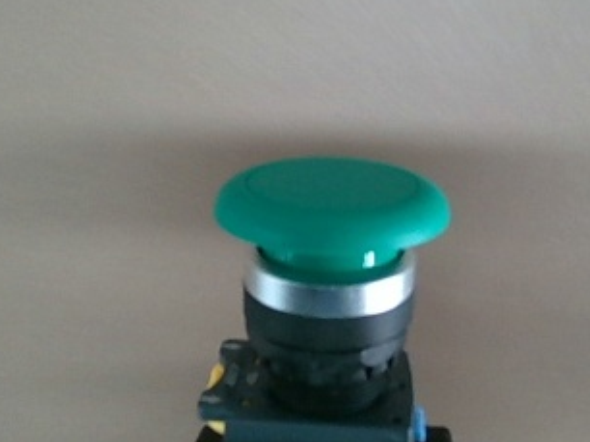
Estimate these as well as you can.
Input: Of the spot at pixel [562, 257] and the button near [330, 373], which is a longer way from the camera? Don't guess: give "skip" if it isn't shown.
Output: The spot at pixel [562, 257] is farther.
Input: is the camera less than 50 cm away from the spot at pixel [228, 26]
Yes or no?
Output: Yes.
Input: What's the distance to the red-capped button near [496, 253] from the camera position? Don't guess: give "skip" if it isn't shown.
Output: skip
